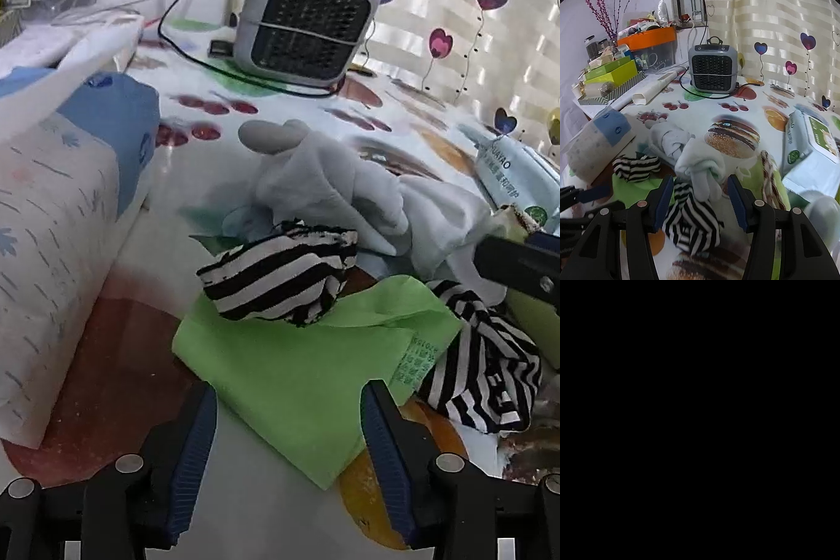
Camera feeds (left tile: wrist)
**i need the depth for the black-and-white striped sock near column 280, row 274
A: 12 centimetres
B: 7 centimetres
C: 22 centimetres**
A

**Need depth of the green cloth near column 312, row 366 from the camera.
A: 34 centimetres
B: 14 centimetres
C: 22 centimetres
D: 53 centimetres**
B

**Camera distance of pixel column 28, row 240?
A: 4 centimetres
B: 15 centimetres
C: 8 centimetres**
C

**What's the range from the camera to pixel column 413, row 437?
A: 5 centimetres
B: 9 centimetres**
B

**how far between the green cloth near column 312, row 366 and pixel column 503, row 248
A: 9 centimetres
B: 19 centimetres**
A

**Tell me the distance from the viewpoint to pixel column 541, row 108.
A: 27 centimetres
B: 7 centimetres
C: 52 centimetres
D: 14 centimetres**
C

